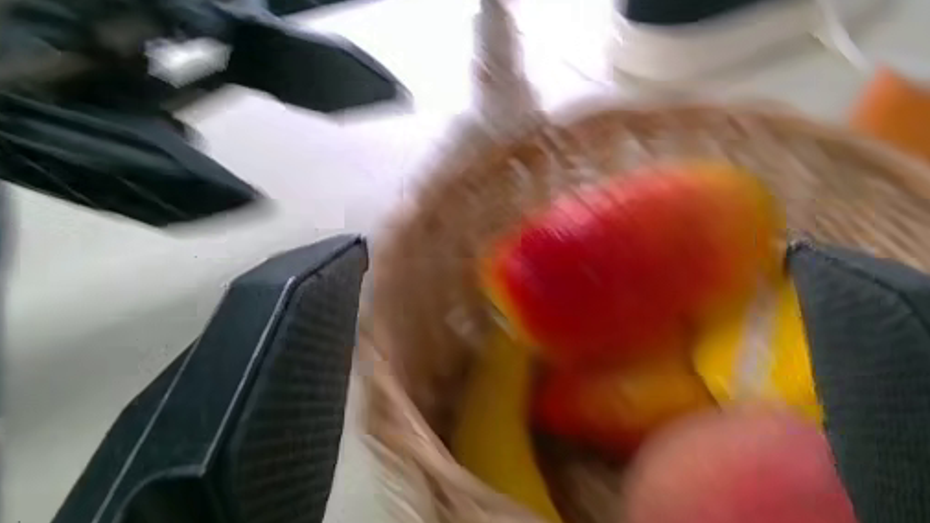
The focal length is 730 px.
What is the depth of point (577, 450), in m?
0.239
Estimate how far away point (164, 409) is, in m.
0.062
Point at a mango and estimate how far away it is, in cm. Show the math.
Position in the image: (597, 278)
Edges: (599, 184), (674, 330)
Apparent size = √((674 − 599)² + (330 − 184)²) = 164 px
Real size ≈ 5.3 cm
Depth = focal length × real size ÷ apparent size = 730 × 5.3 ÷ 164 = 23.6 cm
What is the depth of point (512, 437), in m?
0.232
